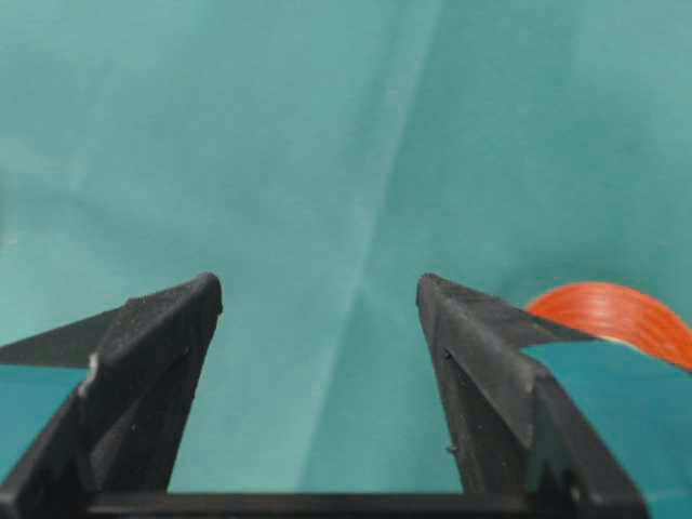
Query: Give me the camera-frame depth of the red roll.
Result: From where the picture was taken, the red roll is about 9.4 in away.
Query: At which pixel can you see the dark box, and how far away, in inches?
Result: This image doesn't seem to have a dark box in it.
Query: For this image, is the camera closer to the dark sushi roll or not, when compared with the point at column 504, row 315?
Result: I can't tell, because I don't see any dark sushi roll.
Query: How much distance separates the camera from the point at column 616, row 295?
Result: The camera sees the point at column 616, row 295 at a depth of 9.5 in.
